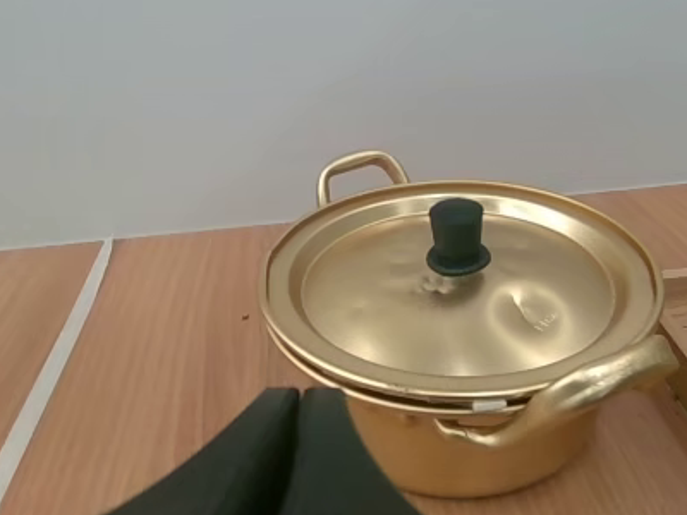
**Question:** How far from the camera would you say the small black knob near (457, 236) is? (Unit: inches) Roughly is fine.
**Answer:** 11 in.

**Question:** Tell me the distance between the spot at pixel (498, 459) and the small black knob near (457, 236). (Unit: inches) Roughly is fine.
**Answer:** 3 in.

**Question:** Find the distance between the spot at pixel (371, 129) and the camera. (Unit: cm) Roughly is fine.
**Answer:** 47 cm.

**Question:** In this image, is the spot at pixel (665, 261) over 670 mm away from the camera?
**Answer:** No.

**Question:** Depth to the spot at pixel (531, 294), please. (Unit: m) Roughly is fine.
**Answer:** 0.27 m.

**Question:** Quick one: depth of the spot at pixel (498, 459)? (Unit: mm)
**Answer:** 249 mm.

